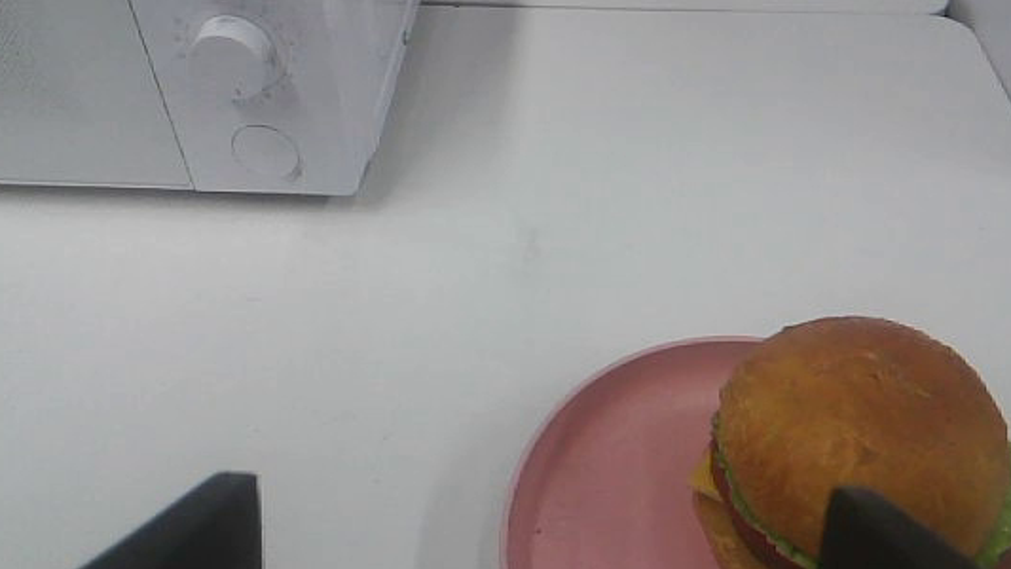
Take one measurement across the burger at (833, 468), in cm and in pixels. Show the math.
Physical size ≈ 11.5 cm
Endpoints: (698, 516), (998, 410)
Apparent size = sqrt((998 - 698)^2 + (516 - 410)^2) = 318 px
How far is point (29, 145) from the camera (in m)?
0.510
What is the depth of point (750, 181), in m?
0.549
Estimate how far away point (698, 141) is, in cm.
57.5
